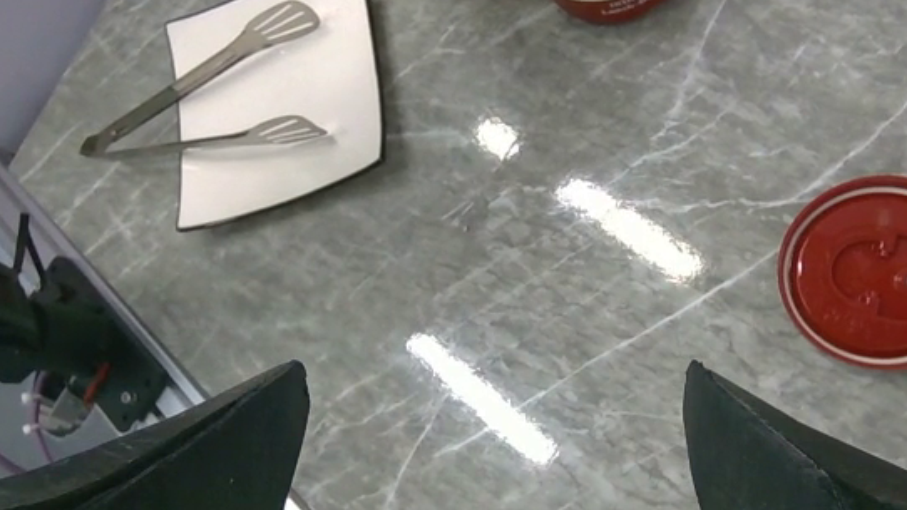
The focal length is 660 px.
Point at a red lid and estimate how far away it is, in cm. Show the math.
Location: (887, 261)
Endpoints: (888, 176), (888, 368)
Size in pixels = 368 - 176 = 192 px
Real size ≈ 11.7 cm
Distance from the camera = focal length × real size / size in pixels = 660 × 11.7 / 192 = 40.2 cm
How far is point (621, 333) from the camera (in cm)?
45.7
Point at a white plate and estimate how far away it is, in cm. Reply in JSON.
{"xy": [322, 77], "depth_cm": 56.4}
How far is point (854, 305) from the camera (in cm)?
40.1
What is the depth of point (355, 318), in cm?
53.4
